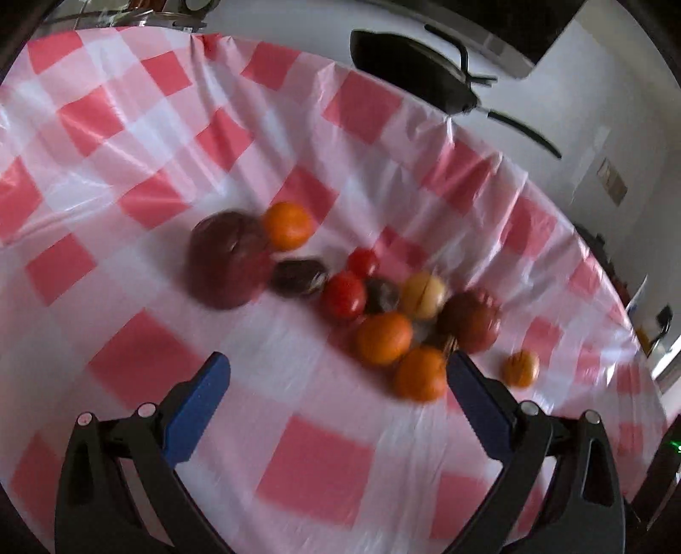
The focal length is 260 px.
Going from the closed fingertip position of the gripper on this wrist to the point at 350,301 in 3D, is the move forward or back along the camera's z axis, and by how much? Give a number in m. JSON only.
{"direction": "forward", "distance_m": 0.054}

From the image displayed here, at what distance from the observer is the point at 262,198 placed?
0.820 feet

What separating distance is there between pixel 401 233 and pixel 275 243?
125 mm

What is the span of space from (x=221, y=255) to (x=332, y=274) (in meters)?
0.125

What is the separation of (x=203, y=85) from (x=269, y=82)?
79mm

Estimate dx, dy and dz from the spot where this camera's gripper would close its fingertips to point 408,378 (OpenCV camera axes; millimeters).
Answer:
(45, 30, 31)

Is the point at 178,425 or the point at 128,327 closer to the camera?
the point at 178,425

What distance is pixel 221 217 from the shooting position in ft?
0.441

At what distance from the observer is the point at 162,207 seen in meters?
0.194

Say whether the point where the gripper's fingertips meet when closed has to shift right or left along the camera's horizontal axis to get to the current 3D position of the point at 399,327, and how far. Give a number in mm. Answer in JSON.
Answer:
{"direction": "right", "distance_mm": 40}

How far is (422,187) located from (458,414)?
201 millimetres

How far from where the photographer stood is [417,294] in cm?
22.1

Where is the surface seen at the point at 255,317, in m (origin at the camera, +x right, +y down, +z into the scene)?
(-0.057, 0.024, 0.169)

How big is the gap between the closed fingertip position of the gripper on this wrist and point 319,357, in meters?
0.044

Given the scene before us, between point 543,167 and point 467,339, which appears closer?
point 467,339

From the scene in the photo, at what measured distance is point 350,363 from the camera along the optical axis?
17.7 centimetres

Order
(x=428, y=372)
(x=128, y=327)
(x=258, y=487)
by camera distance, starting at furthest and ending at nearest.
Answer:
1. (x=428, y=372)
2. (x=128, y=327)
3. (x=258, y=487)

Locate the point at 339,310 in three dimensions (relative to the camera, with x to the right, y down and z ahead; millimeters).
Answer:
(-1, 21, 185)

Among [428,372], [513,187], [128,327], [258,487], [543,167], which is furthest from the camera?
[543,167]

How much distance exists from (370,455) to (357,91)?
0.917ft

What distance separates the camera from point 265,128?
0.738 ft

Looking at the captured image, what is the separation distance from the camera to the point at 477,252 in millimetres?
228

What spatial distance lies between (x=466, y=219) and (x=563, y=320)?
7.69 inches

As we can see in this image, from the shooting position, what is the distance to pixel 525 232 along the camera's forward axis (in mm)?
206

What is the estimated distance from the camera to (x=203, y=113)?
206 millimetres

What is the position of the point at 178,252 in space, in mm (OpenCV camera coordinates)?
(-125, -22, 173)

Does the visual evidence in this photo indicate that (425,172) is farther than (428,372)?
Yes
